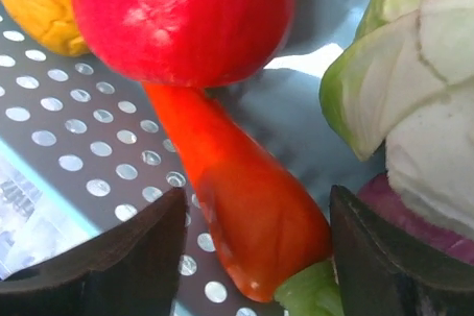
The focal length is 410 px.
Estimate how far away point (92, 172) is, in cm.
15.1
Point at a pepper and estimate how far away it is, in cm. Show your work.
Location: (267, 227)
Opposite edges: (216, 250), (317, 206)
Apparent span = √((317 − 216)² + (250 − 206)²) = 110 px
Physical span ≈ 3.6 cm
Distance from the camera = focal length × physical span / apparent span = 410 × 3.6 / 110 = 13.4 cm
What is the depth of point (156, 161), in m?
0.171
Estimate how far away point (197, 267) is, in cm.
13.4
